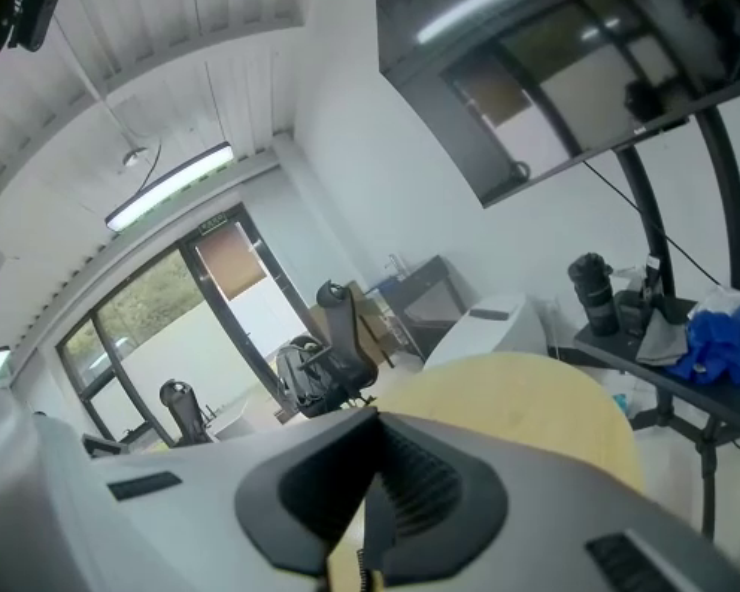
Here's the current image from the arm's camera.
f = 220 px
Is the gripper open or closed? Closed, with the tips together
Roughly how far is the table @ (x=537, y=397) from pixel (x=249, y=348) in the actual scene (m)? Around 2.57m
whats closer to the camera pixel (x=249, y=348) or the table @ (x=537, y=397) The table @ (x=537, y=397)
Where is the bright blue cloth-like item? It is on the dark table at the right.
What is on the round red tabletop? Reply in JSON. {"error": "The round tabletop is light yellow wood, not red.", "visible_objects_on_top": []}
